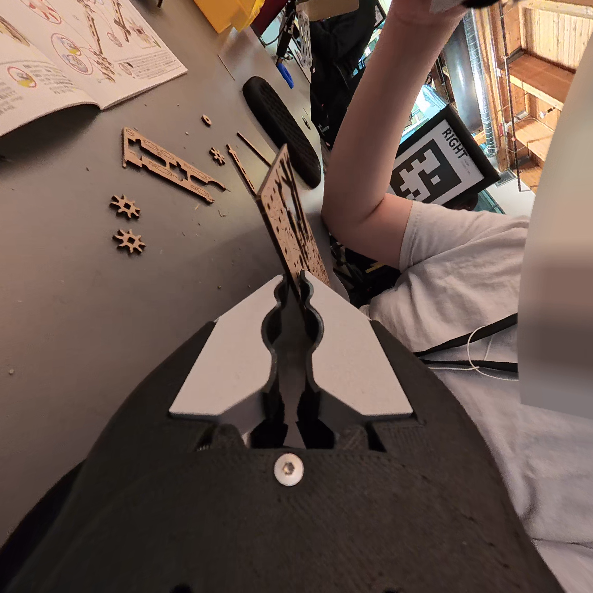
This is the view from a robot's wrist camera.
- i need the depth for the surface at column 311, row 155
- 0.46 m.
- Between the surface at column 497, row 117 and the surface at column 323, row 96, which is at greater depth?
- The surface at column 497, row 117.
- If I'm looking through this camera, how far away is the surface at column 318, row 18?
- 1.12 m.
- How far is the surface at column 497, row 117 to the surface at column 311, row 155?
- 6.50 m.
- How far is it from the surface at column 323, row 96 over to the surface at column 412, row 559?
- 2.39 m.
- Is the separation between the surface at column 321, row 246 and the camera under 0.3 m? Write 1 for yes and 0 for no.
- 0
